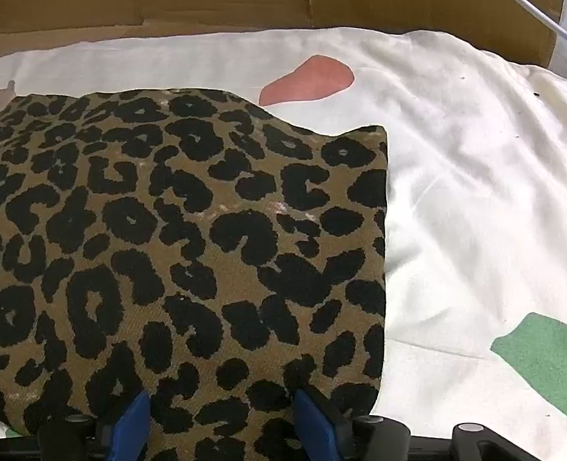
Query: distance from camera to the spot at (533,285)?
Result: around 0.194 metres
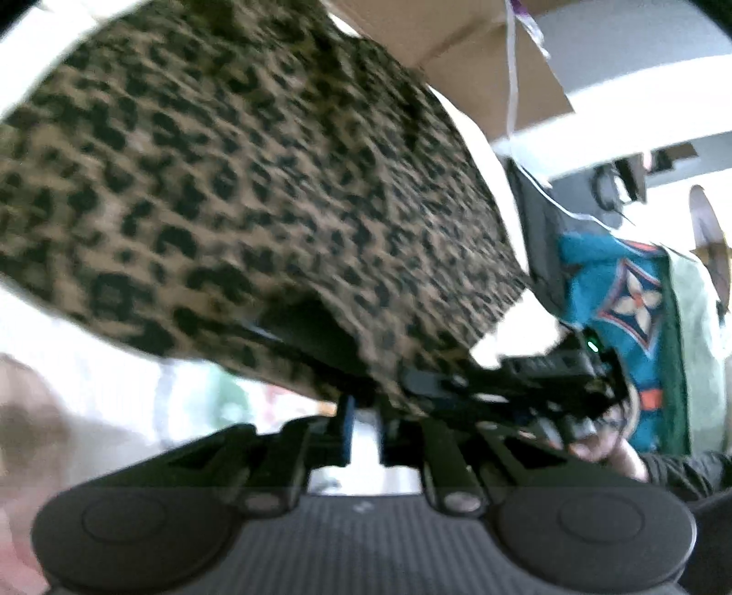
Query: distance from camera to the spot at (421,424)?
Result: around 0.096 metres
